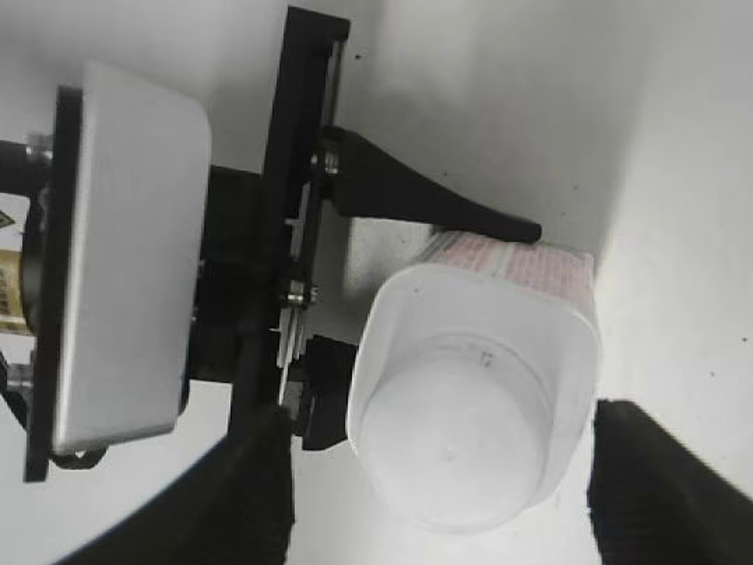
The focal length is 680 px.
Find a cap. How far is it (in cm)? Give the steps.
Position in the image: (450, 441)
Opposite edges: (415, 521), (502, 346)
Apparent size = sqrt((502 - 415)^2 + (521 - 346)^2) = 195 px
Actual size ≈ 4.0 cm
Distance = focal length * actual size / apparent size = 680 * 4.0 / 195 = 13.9 cm
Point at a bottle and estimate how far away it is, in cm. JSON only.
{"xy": [559, 299], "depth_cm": 15.8}
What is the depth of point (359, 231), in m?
0.261
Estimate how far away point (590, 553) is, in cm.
28.3
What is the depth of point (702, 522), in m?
0.081
